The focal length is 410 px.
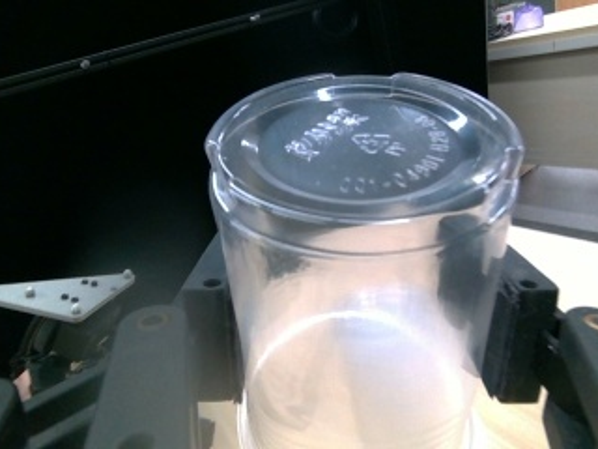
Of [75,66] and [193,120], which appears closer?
[75,66]

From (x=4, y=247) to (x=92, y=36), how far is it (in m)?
0.59

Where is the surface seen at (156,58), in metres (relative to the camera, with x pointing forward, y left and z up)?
(1.150, 0.400, 0.464)

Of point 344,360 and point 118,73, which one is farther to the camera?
point 118,73

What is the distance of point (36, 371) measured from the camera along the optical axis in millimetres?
274

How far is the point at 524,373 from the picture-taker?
0.08m

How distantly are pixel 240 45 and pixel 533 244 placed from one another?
105.5 cm

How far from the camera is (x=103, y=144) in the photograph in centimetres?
112.8

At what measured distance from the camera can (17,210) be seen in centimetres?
106.7

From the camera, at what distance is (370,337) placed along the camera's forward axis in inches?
2.68

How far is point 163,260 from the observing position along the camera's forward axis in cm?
124.6

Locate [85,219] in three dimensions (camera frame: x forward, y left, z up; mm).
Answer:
(1139, 588, 13)

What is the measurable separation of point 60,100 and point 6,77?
0.383 ft

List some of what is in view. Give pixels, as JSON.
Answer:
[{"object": "cup", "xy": [359, 253]}]

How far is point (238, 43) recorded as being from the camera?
1.24m

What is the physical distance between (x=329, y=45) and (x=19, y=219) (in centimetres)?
106.4

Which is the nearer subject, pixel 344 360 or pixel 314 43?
pixel 344 360

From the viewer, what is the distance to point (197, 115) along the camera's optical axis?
1.22 metres
